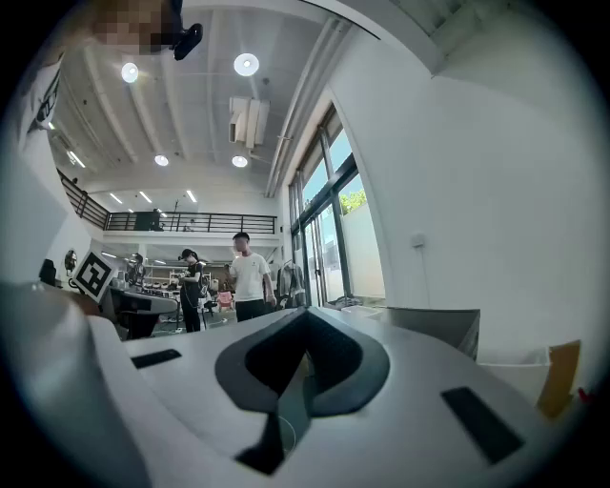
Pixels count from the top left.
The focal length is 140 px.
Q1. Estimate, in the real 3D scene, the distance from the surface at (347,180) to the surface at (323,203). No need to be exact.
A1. approx. 0.8 metres

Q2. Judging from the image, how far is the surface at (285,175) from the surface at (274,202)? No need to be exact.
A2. approx. 1.5 metres

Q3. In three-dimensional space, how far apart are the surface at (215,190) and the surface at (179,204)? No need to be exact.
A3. approx. 1.7 metres

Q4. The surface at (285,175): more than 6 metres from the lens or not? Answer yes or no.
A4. no

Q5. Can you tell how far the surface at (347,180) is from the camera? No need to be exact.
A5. approx. 2.1 metres

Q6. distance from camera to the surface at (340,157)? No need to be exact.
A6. approx. 2.3 metres

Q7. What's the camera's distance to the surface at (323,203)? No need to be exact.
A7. approx. 2.8 metres

